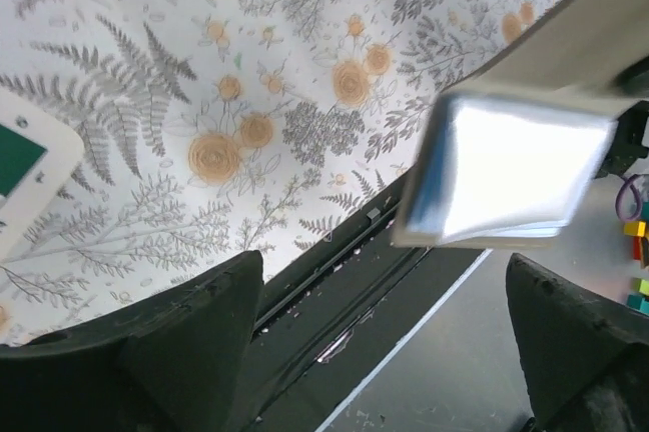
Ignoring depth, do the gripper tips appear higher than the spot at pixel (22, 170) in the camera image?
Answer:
No.
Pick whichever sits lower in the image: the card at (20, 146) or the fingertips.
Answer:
The fingertips.
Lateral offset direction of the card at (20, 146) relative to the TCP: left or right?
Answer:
Left.
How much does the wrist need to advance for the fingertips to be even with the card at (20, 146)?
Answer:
About 0.12 m.
